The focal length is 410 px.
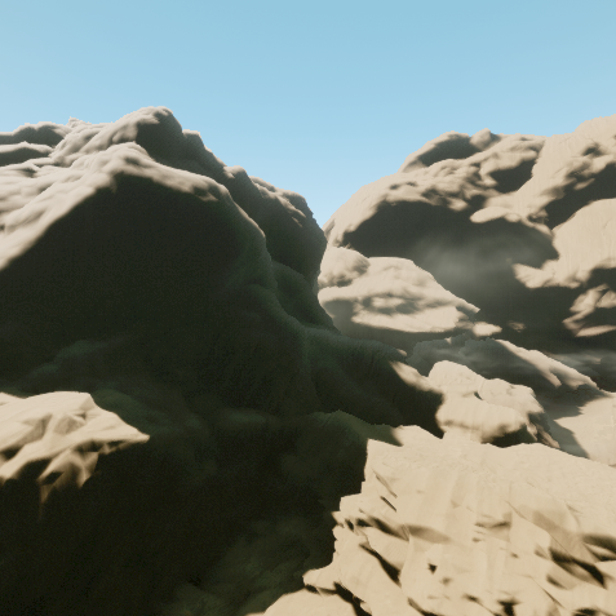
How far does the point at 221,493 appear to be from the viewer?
1941 centimetres

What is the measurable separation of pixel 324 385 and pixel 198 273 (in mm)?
13041

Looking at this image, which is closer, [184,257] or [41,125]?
[184,257]

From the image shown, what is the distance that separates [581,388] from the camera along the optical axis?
7472 centimetres

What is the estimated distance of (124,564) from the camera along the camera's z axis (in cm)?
1443

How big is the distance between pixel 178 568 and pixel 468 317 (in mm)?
67185

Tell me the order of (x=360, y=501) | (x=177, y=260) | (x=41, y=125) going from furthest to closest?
(x=41, y=125), (x=177, y=260), (x=360, y=501)

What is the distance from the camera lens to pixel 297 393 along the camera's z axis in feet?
93.7

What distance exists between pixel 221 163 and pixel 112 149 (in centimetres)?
2123

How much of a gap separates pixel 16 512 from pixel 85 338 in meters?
12.3

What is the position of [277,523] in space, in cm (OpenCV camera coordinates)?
(-146, 975, 1900)

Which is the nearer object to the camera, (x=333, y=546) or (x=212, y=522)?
(x=333, y=546)

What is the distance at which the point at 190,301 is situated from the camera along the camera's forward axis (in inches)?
1095

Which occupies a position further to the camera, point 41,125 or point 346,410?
point 41,125

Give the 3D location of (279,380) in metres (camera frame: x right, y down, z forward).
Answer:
(-1.86, 4.53, 26.24)

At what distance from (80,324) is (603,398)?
80099mm

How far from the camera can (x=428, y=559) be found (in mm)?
13150

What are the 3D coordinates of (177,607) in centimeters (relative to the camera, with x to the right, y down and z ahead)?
(-461, 1048, 1463)

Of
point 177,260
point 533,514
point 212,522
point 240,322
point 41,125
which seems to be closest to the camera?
point 533,514

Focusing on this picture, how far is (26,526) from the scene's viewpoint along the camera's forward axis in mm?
12481

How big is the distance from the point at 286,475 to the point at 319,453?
2087mm

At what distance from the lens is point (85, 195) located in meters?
25.7

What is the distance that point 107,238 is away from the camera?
85.2ft
